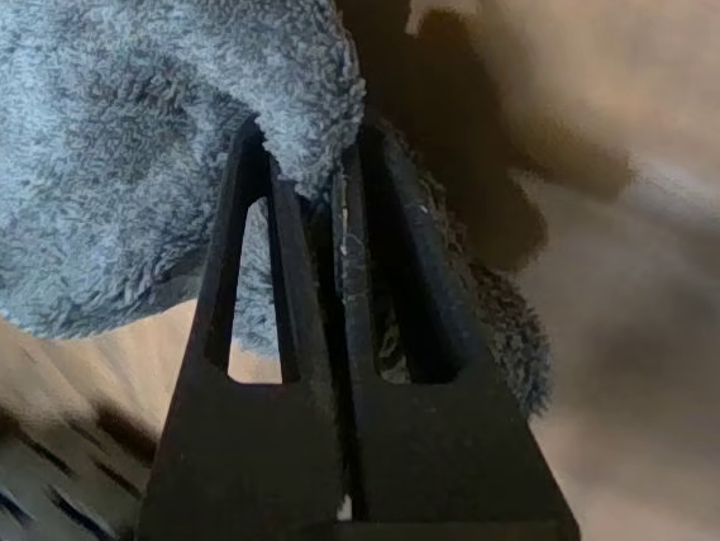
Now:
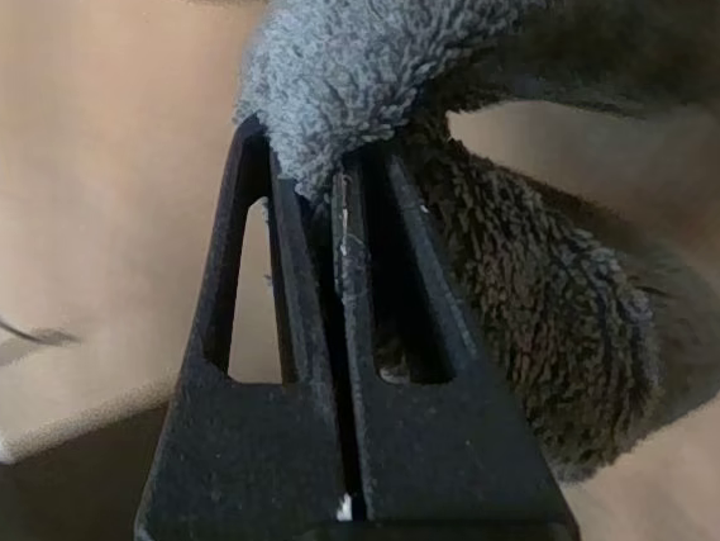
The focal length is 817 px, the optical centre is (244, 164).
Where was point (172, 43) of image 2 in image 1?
out of view
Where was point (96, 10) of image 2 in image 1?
out of view
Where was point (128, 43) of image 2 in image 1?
out of view
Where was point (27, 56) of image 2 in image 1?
out of view
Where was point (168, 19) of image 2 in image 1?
out of view
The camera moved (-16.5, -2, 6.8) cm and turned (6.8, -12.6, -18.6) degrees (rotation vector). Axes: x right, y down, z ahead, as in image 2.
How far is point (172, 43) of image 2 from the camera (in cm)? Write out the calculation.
Same point in image 1: out of view, so can't triangulate
Depth: about 43.1 cm
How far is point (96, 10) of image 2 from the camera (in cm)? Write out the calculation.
Same point in image 1: out of view, so can't triangulate
Depth: about 49.2 cm
